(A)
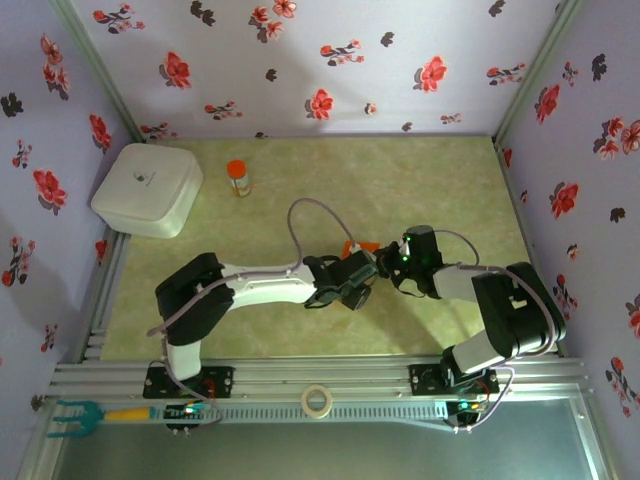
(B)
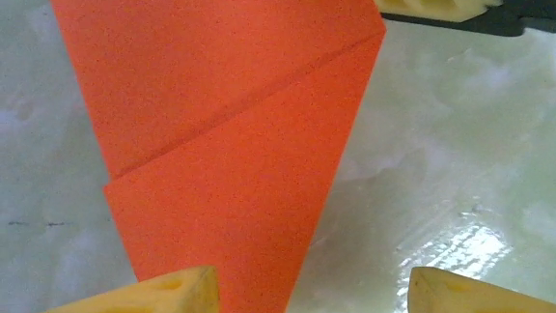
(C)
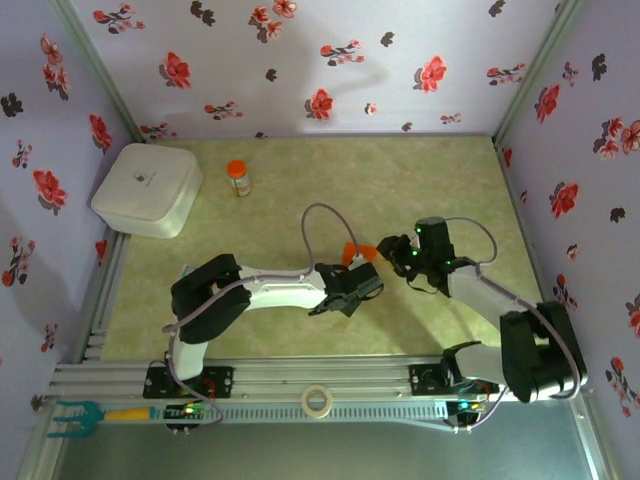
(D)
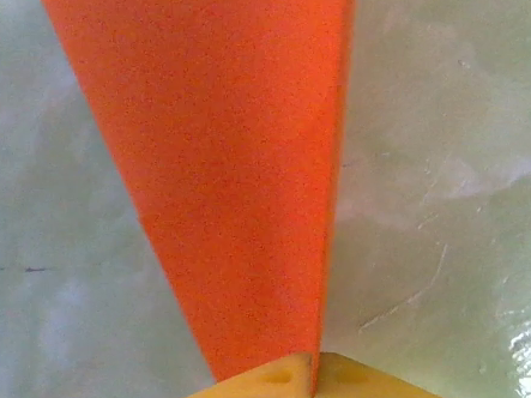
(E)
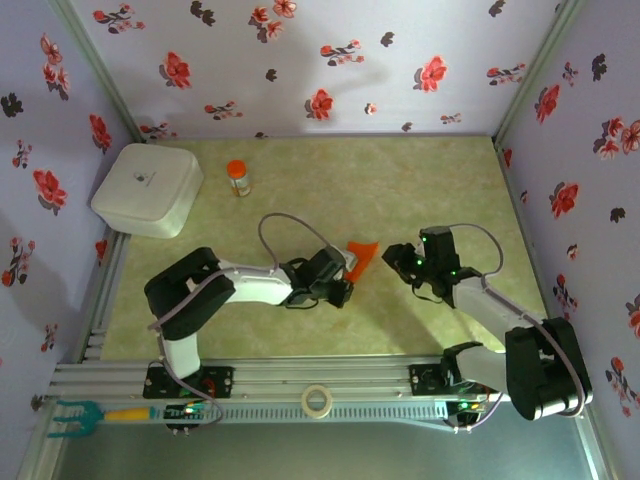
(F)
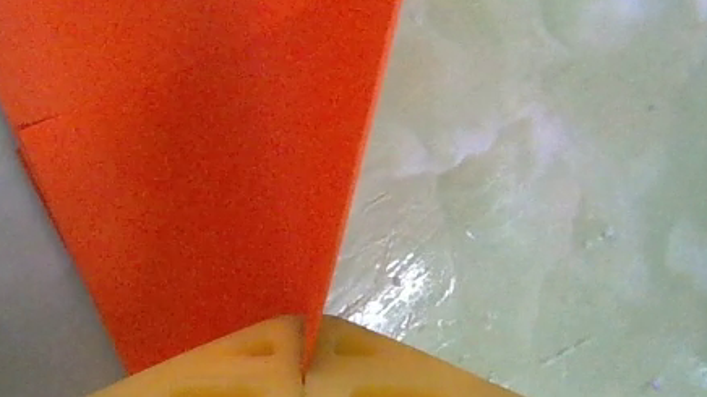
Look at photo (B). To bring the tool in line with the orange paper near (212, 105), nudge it left.
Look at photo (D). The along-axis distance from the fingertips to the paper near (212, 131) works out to 28 mm.
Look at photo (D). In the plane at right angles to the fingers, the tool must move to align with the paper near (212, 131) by 22 mm to the left and 36 mm up.
